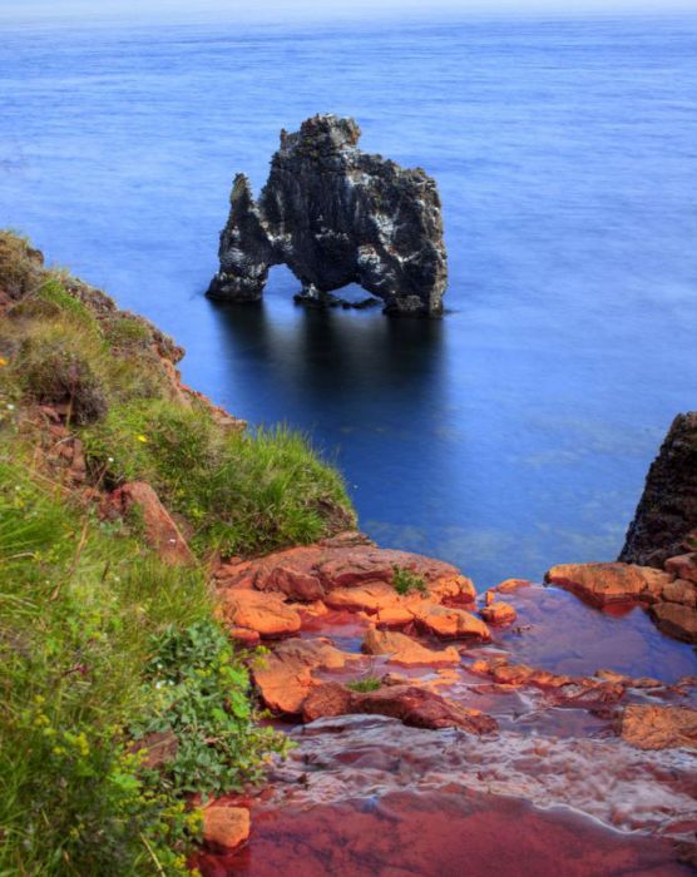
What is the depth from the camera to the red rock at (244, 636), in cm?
1046.9
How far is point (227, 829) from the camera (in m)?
6.65
